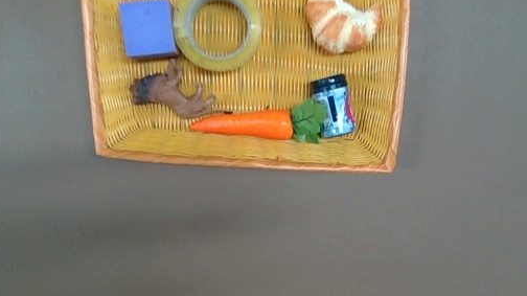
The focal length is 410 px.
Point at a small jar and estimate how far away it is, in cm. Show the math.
Position in the image: (331, 90)
Edges: (327, 78), (340, 135)
Span in the image = sqrt((340 - 327)**2 + (135 - 78)**2) = 58 px
True span ~ 7.7 cm
Depth = focal length * true span / span in the image = 410 * 7.7 / 58 = 54.4 cm
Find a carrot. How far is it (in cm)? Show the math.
Position in the image: (271, 124)
Edges: (190, 124), (292, 124)
Span in the image = 292 - 190 = 102 px
True span ~ 14.1 cm
Depth = focal length * true span / span in the image = 410 * 14.1 / 102 = 56.7 cm
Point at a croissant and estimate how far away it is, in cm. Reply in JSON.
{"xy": [343, 28], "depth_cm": 51.0}
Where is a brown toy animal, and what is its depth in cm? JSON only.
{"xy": [157, 88], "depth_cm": 53.6}
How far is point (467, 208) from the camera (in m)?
0.619
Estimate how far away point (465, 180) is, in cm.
61.0
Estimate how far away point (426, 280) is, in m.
0.643
